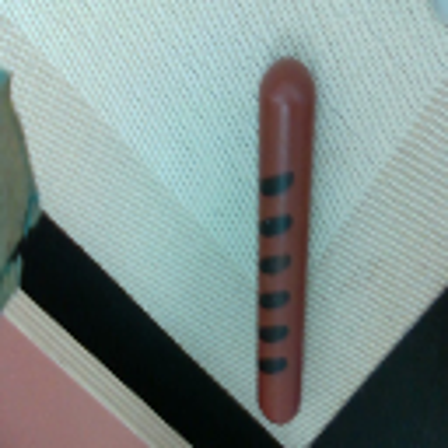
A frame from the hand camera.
How wide is the stick where the fingers would close on it in millimetres?
Answer:
Roughly 16 mm.
What is the depth value of the stick in millimetres?
Answer:
Roughly 152 mm.
